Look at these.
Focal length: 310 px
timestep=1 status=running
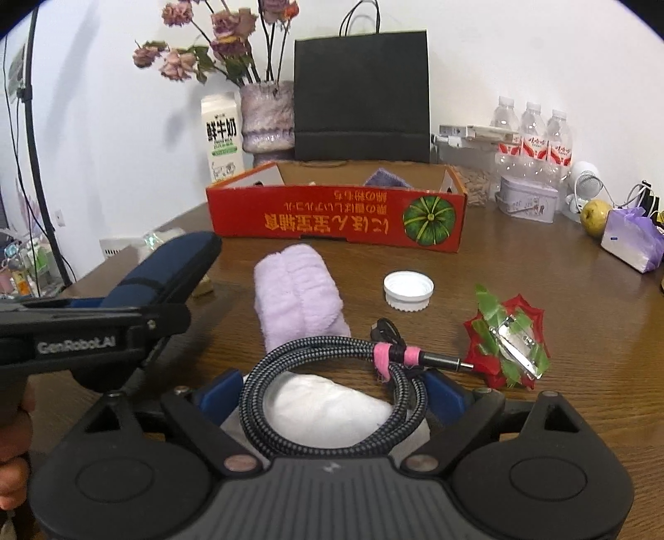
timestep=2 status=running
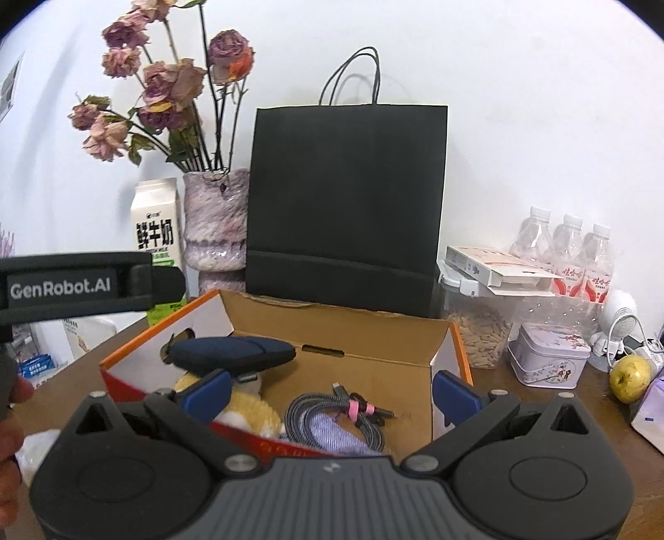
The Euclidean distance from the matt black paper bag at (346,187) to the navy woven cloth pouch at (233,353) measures 228 mm.
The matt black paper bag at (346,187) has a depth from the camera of 348 mm.
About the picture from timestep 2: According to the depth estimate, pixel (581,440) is 50 mm from the camera.
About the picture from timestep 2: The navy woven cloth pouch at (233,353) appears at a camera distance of 245 mm.
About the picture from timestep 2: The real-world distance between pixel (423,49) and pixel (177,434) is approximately 528 mm.
